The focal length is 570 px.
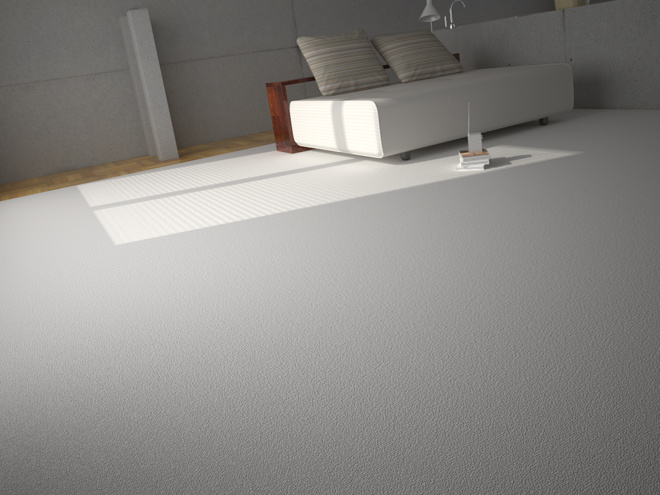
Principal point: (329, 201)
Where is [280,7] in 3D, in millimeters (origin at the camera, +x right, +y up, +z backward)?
(-695, 2707, -7928)

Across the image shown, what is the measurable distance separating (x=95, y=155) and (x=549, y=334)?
21.5 feet

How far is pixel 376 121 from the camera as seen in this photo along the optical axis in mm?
4288

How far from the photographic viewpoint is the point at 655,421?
4.16ft

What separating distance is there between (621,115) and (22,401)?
5160 mm

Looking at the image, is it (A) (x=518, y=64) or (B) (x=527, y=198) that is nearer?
(B) (x=527, y=198)

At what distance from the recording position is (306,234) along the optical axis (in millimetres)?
3011

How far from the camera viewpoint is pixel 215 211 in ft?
12.5

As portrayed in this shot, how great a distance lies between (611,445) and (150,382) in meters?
1.27

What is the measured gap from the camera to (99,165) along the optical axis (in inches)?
277

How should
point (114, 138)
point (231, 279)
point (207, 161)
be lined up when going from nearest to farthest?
point (231, 279)
point (207, 161)
point (114, 138)

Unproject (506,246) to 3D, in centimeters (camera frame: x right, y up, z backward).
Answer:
(75, -19, -243)

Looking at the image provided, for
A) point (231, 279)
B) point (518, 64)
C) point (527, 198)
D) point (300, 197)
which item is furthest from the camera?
point (518, 64)

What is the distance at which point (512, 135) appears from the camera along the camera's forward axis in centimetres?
498

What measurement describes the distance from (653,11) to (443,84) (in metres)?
2.02

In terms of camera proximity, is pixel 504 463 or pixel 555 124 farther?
pixel 555 124

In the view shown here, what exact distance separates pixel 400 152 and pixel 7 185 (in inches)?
185

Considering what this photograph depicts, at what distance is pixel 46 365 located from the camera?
77.4 inches

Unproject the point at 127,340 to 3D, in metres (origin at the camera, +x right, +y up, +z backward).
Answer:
(-0.73, -0.50, -2.06)

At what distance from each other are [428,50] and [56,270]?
169 inches

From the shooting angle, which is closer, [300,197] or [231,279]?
[231,279]

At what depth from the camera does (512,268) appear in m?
2.19

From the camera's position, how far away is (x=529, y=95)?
4.96 m
